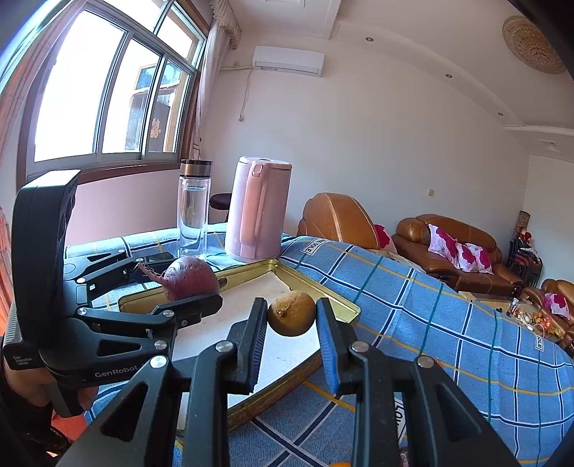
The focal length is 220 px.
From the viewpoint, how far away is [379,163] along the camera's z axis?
7.648ft

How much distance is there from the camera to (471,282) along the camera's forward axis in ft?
5.65

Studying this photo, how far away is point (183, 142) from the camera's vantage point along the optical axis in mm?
1878

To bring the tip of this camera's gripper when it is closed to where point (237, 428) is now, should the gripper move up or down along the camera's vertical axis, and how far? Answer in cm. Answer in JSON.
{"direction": "down", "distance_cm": 13.6}

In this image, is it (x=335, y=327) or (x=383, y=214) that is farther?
(x=383, y=214)

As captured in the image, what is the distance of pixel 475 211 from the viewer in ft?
7.94

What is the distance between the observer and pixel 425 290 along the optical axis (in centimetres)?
37.9

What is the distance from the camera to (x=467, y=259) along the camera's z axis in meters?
1.91

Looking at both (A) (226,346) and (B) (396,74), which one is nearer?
(A) (226,346)

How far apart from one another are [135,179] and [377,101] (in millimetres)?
2605

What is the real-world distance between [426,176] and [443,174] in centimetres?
30.9

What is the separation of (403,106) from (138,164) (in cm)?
285.5

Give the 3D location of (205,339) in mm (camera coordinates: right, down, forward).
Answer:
(-107, 117, 250)

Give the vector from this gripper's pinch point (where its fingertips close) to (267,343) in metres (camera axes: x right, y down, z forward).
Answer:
(-0.030, 0.090, 0.139)

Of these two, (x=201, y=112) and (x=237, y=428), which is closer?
(x=237, y=428)

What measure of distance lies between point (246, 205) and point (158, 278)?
0.26 meters

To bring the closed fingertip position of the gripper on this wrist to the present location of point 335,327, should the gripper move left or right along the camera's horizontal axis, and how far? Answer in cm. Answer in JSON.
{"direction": "right", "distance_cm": 1.9}

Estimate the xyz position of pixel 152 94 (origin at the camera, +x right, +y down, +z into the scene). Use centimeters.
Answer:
(-105.3, -117.4, 113.8)

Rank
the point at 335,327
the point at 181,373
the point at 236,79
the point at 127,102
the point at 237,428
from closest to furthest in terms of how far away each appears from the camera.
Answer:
1. the point at 181,373
2. the point at 335,327
3. the point at 237,428
4. the point at 127,102
5. the point at 236,79

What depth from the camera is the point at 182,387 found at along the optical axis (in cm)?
6.1

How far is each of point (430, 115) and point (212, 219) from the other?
3.04 m

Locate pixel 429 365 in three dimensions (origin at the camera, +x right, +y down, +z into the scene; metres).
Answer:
(0.051, 0.043, 0.060)

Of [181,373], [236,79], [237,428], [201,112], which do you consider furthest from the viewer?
[236,79]

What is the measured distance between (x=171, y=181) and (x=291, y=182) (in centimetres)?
132.6

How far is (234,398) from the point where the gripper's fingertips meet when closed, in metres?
0.14

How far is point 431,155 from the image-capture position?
2.24 metres

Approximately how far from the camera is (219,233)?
0.56 m
